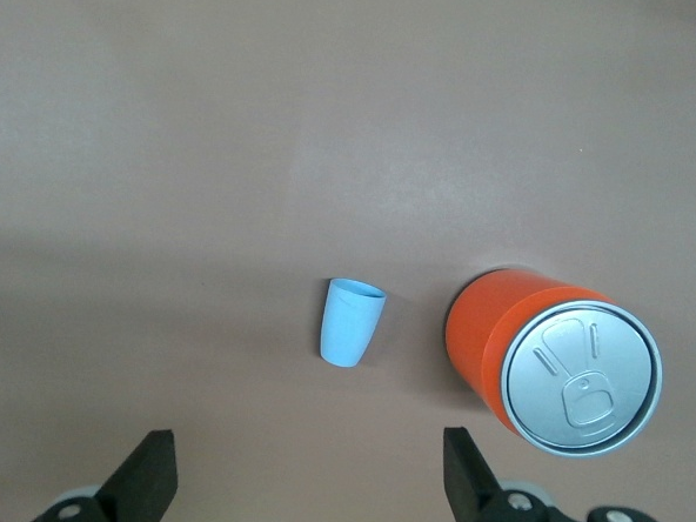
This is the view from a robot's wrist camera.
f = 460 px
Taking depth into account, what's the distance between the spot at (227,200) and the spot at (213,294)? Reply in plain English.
roughly 13.6 centimeters
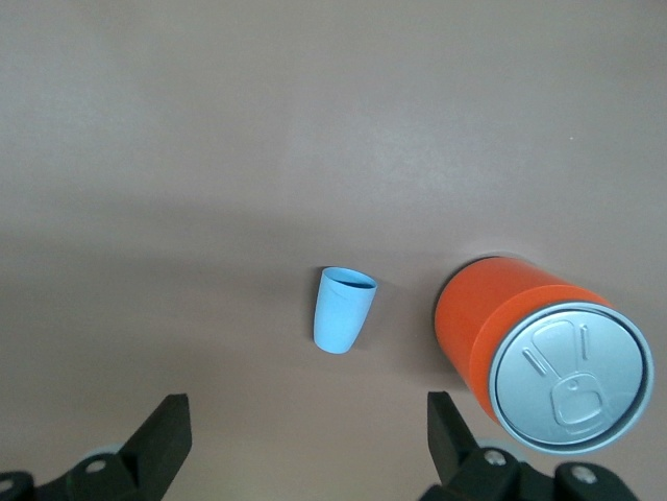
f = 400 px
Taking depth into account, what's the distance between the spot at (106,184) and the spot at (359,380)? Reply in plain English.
roughly 47.5 centimeters
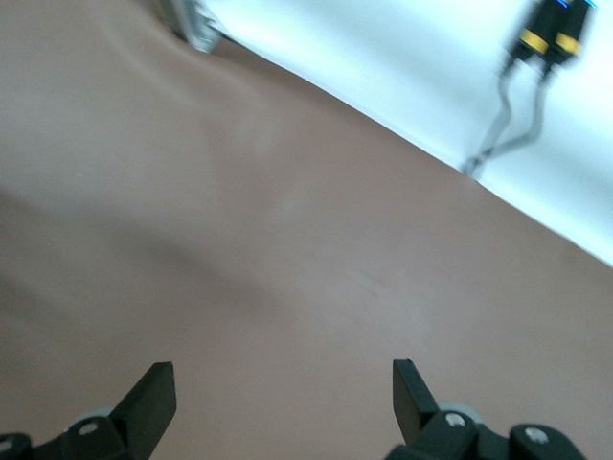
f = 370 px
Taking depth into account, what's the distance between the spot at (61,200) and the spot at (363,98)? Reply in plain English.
roughly 46.4 centimeters
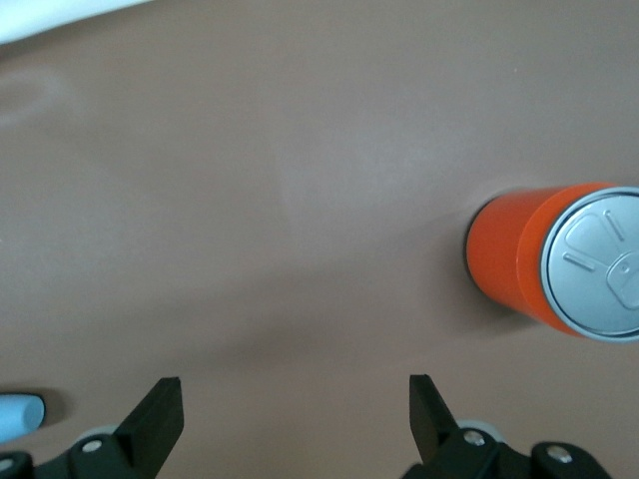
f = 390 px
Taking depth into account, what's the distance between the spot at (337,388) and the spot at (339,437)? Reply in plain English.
roughly 8.5 centimeters
